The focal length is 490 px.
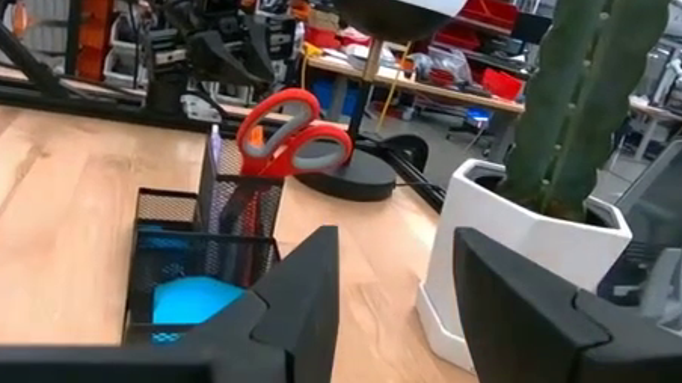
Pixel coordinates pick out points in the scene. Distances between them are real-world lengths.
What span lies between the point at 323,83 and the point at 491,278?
319.7 cm

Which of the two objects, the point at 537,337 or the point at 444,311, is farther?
the point at 444,311

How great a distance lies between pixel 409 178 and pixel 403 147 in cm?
11.4

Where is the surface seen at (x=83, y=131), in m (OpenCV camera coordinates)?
(-0.328, -0.076, 0.620)

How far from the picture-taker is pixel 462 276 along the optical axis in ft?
0.323

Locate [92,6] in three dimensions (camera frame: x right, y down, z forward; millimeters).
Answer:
(-1181, -879, 2269)

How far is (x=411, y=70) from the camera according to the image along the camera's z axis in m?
2.598

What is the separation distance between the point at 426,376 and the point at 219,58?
0.373m

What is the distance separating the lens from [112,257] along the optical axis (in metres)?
0.402

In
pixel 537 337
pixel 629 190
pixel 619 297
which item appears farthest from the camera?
pixel 619 297

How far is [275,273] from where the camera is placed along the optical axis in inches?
3.20

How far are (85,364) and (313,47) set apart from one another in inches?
103.10

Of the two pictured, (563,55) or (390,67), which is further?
(390,67)

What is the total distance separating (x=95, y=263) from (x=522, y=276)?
385mm

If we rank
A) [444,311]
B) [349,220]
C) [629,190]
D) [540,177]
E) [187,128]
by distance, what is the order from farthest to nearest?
[629,190] > [187,128] > [349,220] > [444,311] > [540,177]

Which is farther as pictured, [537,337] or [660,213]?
[660,213]

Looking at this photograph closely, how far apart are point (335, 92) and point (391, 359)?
243.5 centimetres

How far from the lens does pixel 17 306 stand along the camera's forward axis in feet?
1.074

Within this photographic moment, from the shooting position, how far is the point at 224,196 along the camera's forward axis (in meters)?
0.362

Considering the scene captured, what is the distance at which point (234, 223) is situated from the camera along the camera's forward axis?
0.376 meters

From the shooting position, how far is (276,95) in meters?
0.315

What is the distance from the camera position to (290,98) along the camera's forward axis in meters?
0.314

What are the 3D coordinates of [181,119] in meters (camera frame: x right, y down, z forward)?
(-0.233, -0.106, 0.712)
